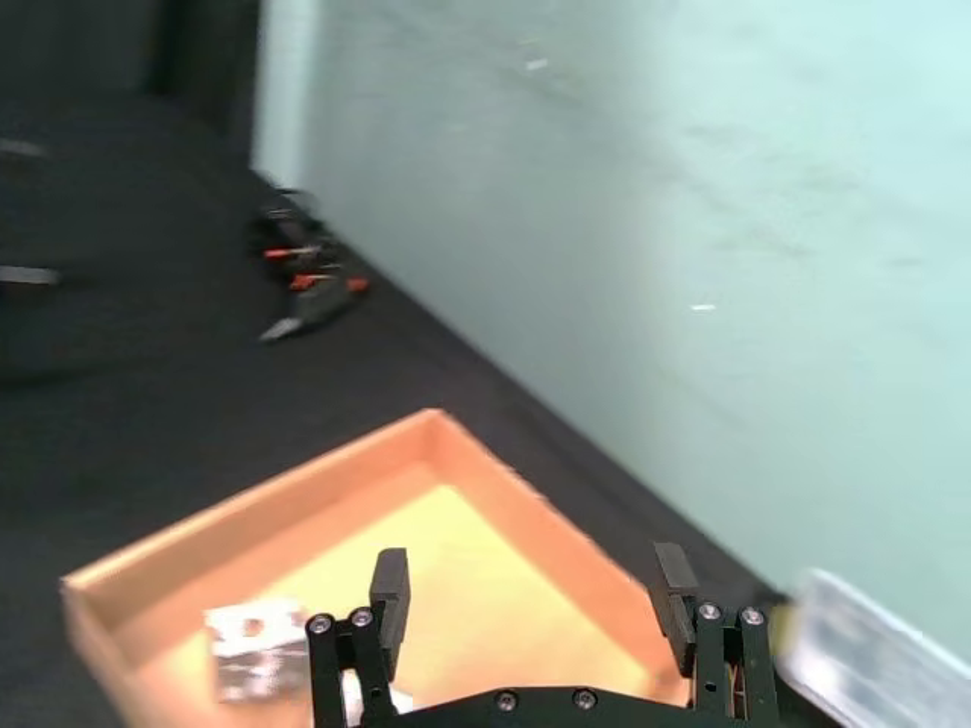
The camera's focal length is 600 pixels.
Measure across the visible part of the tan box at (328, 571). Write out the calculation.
True size: about 24.2 cm
Edges: (62, 589), (601, 553)
Apparent size = sqrt((601 - 62)^2 + (589 - 553)^2) = 540 px
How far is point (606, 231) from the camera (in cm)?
70.9
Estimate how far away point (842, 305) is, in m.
0.57
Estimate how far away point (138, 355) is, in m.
0.37
